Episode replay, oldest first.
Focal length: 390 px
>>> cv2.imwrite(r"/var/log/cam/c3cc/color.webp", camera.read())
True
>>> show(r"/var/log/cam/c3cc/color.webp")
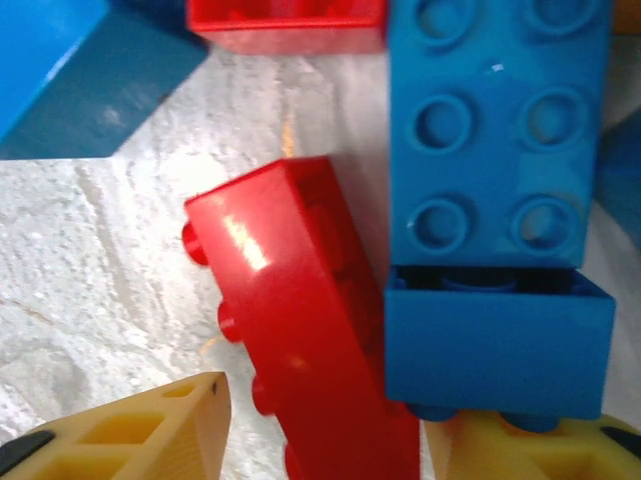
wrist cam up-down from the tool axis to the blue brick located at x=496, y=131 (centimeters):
up: 6.2
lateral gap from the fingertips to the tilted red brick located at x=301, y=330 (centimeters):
left: 0.5
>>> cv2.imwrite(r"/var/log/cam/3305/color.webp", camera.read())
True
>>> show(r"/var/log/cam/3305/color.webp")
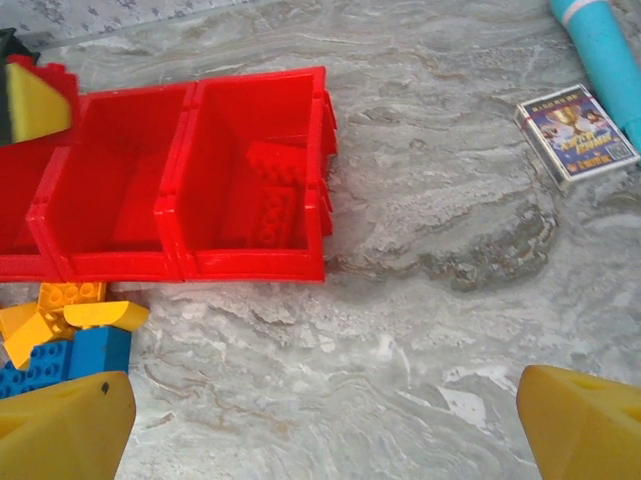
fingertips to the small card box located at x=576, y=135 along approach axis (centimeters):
26.5
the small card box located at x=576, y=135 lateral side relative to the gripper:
right
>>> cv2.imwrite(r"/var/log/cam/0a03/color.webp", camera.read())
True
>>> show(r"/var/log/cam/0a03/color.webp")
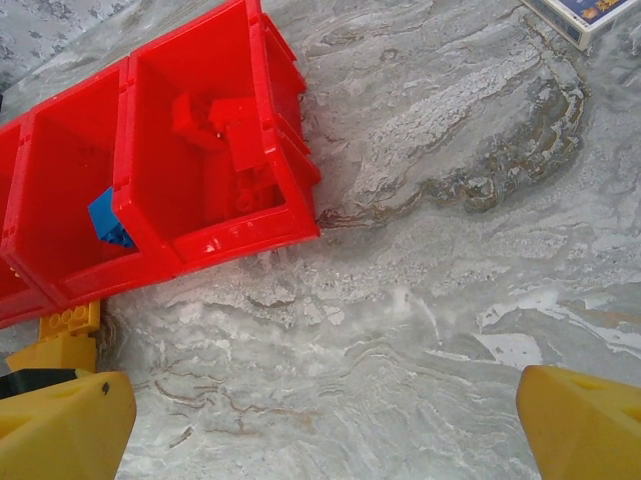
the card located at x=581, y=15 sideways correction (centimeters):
right: 16.0
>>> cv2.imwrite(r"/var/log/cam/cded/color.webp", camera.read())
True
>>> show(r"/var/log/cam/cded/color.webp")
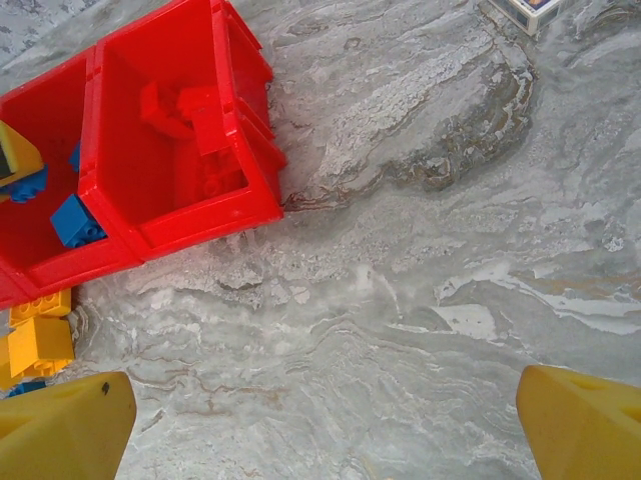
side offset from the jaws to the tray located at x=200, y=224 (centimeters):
left: 8.4
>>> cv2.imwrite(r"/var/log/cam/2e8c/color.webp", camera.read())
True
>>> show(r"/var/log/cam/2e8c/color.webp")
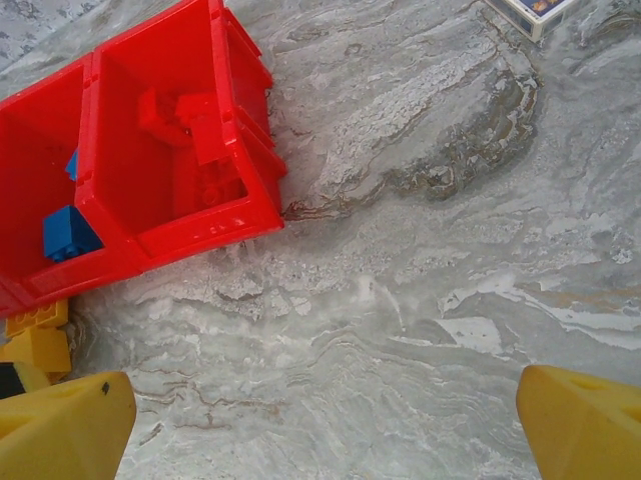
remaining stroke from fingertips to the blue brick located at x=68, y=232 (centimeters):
23.0
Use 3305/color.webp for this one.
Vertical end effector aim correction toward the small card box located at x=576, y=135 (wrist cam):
up
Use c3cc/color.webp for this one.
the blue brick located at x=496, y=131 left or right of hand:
right
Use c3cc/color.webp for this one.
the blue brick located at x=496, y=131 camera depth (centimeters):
6.0
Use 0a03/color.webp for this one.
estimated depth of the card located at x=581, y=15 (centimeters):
23.9
